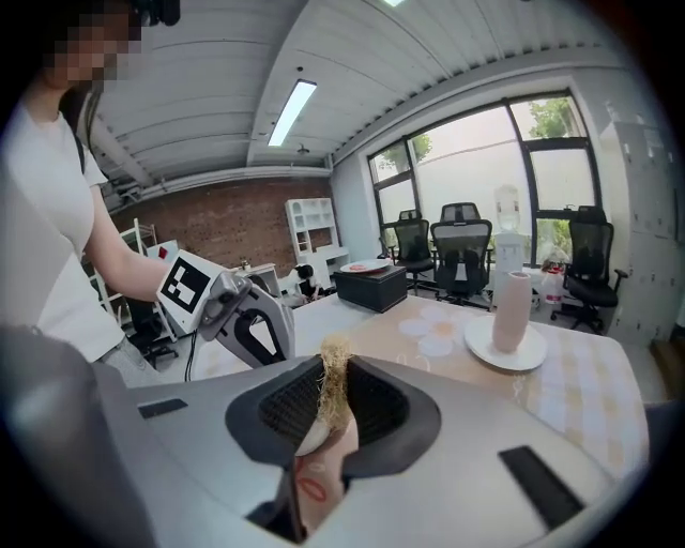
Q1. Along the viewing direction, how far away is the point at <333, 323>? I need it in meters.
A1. That's 0.404 meters.

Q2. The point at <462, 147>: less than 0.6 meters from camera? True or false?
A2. False.

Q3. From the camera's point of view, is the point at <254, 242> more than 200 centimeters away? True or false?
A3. True.

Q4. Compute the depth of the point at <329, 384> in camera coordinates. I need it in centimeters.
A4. About 9.9 centimeters.

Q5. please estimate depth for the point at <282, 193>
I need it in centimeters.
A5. 307.1 centimeters.

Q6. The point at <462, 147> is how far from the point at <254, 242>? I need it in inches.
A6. approx 150.5 inches

